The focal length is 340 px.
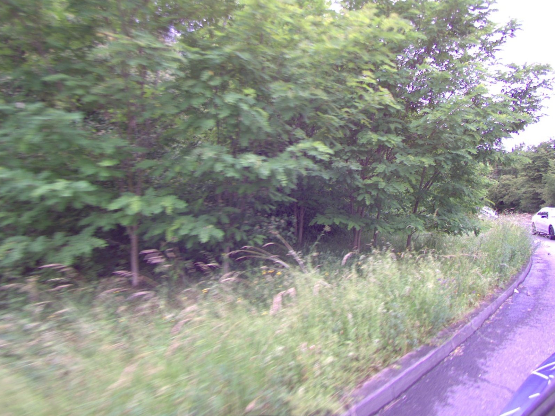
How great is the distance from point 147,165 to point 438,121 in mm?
4163

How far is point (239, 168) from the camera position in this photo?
129 inches

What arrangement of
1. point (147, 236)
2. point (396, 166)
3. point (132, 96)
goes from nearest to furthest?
point (132, 96) → point (147, 236) → point (396, 166)

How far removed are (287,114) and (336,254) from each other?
13.7 feet

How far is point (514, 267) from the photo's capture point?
23.4 feet

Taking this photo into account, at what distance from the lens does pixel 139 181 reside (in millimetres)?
4318

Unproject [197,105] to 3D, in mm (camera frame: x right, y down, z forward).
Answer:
(-709, -872, 3008)

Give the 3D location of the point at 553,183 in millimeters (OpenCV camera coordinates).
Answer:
(24764, -2099, 31609)

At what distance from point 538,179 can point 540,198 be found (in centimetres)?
245

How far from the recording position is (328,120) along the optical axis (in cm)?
383

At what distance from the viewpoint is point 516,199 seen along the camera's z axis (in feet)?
149

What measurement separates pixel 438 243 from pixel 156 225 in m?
8.26

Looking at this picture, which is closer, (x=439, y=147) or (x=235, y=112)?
(x=235, y=112)

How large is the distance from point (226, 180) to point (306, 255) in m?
3.54

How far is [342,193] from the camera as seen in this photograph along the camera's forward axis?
23.7ft

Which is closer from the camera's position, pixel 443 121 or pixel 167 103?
pixel 167 103

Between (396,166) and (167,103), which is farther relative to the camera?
(396,166)

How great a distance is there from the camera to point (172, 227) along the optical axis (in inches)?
134

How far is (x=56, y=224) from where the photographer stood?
3860 millimetres

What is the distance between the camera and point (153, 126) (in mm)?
3756

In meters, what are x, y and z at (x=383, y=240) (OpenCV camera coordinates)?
(2.78, 0.82, 9.14)

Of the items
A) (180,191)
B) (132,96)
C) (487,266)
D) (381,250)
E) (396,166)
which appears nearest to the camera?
(132,96)

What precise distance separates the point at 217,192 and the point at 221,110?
3.22ft
